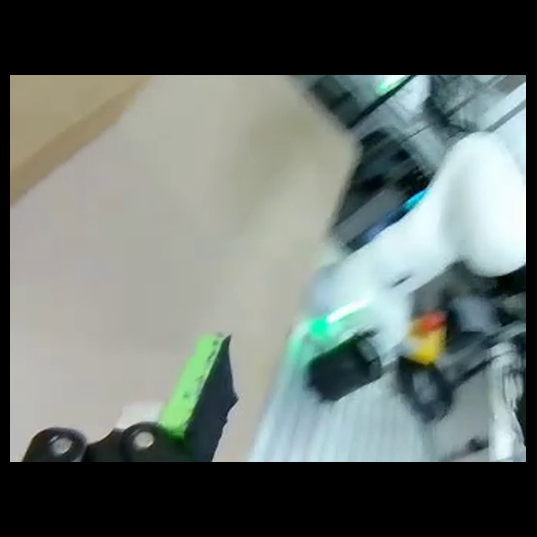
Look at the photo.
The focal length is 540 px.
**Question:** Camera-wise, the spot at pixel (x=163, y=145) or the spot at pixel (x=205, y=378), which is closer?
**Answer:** the spot at pixel (x=205, y=378)

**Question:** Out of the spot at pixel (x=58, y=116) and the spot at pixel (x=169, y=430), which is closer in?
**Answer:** the spot at pixel (x=169, y=430)

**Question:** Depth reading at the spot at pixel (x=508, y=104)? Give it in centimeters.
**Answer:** 180.9 cm

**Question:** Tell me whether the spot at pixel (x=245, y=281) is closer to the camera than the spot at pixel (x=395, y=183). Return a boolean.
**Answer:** true

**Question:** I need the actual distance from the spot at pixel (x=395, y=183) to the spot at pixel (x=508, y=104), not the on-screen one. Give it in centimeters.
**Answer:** 53.1 cm

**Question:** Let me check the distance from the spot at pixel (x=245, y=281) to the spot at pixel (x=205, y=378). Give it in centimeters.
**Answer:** 54.3 cm

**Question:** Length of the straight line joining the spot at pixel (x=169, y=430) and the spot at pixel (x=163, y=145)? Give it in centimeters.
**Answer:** 61.4 cm

